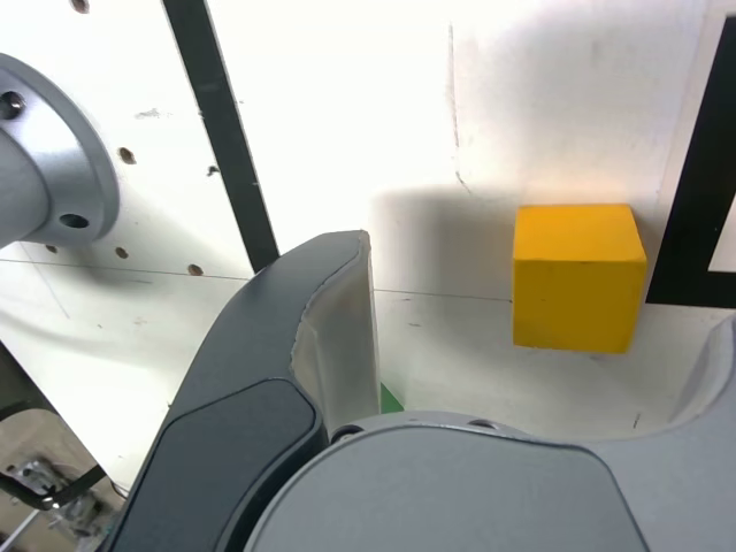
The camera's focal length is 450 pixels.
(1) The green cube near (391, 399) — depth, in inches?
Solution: Maybe 10.7 inches.
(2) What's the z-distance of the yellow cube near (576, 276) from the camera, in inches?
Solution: The camera is 5.7 inches from the yellow cube near (576, 276).
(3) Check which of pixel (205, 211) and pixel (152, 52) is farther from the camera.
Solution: Pixel (205, 211) is further away.
